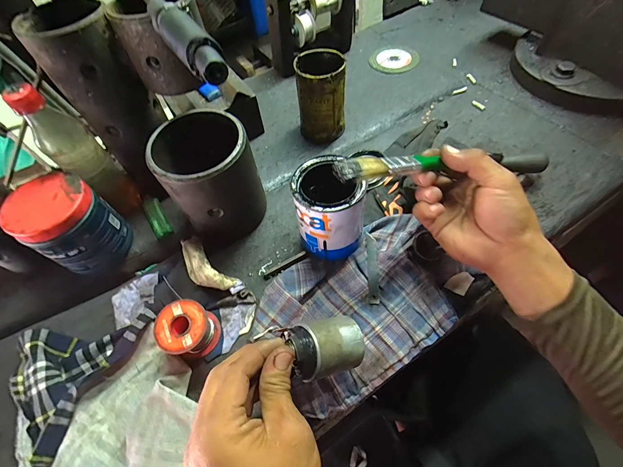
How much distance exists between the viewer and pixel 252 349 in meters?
0.239

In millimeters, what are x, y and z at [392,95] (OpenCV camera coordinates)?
(151, -256, 566)

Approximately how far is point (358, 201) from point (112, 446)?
1.163ft

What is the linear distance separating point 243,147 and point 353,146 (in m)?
0.234

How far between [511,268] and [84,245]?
18.37 inches

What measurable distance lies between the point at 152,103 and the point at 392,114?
1.249 ft

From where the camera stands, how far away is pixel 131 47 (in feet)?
1.040

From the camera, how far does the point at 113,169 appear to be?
0.427m

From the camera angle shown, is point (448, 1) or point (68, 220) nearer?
point (68, 220)

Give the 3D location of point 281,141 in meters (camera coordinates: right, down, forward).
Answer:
(-0.052, -0.158, 0.524)

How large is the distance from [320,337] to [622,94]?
579 millimetres

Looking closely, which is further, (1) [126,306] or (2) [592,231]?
(2) [592,231]

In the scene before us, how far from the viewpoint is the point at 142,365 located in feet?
1.123

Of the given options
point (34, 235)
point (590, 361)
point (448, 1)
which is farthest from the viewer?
point (448, 1)

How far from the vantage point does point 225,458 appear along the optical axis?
7.27 inches

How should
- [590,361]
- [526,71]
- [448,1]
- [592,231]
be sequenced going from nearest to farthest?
[590,361], [526,71], [448,1], [592,231]

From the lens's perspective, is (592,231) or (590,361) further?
(592,231)

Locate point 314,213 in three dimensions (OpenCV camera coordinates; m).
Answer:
(0.003, -0.021, 0.315)

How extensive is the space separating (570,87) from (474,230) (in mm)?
385

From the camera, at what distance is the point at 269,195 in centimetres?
46.3

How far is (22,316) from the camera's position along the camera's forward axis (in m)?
0.392

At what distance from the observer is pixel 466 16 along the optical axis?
716 mm

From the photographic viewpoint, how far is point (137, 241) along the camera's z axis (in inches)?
17.25
